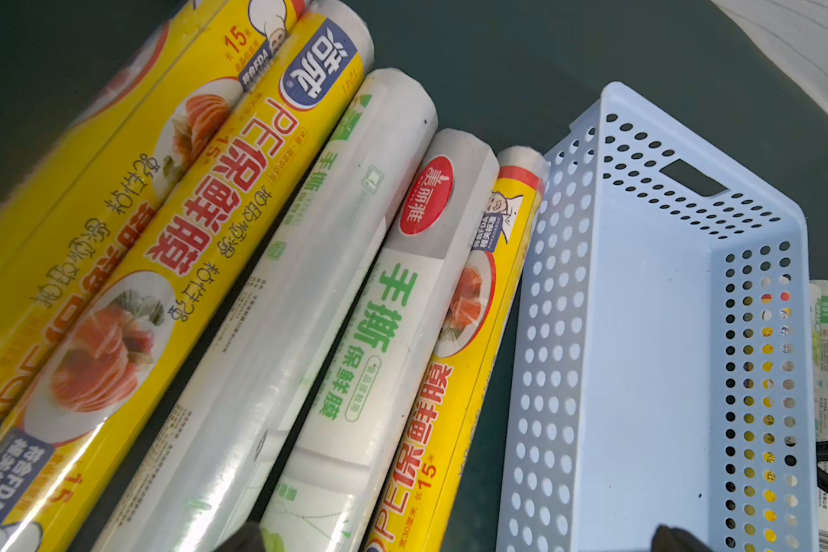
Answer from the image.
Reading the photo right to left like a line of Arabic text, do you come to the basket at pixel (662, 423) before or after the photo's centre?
before
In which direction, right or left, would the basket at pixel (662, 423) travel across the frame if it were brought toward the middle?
left
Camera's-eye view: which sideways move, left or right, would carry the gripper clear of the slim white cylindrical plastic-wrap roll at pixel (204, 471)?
right
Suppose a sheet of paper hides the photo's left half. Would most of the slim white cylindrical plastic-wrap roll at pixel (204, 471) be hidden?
yes
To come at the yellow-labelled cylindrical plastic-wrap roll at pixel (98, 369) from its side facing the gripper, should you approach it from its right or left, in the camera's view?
right
